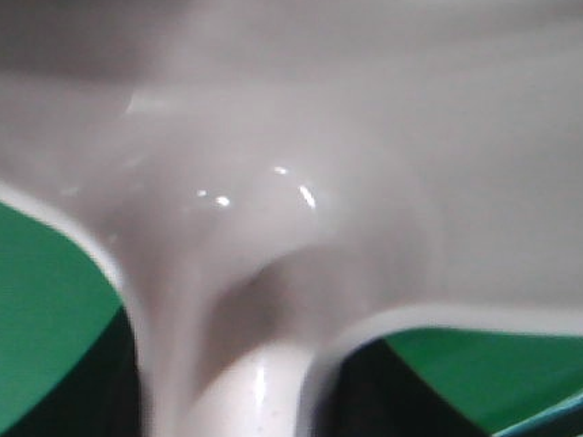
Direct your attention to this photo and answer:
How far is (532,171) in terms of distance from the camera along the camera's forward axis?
0.13 m

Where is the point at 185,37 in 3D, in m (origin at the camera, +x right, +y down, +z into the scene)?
(-0.022, -0.038, 0.139)

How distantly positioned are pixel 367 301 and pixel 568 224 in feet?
0.12

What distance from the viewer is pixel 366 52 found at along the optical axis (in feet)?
0.48

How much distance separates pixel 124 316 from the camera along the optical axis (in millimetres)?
103

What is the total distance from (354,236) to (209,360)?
43mm

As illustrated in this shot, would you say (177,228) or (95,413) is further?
(177,228)

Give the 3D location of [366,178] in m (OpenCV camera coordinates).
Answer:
(0.014, -0.008, 0.133)

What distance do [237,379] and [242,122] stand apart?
53 mm

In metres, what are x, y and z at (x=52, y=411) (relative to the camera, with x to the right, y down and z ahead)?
(-0.028, 0.023, 0.079)

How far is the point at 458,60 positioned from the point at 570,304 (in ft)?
0.20

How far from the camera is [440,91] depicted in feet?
0.47

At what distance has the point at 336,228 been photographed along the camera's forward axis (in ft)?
0.42

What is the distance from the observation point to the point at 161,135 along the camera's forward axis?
137 millimetres

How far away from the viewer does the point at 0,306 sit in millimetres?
273

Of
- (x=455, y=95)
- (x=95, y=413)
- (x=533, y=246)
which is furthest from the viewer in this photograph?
(x=455, y=95)

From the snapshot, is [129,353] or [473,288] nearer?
[129,353]

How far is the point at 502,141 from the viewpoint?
13.4 centimetres

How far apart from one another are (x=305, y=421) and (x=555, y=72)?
0.10 m

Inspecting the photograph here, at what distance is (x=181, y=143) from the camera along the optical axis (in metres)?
0.14

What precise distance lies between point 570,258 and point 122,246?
0.08 m

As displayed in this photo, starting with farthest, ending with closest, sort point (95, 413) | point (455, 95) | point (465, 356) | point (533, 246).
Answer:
point (465, 356) > point (455, 95) > point (533, 246) > point (95, 413)

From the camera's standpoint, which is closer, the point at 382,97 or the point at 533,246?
the point at 533,246
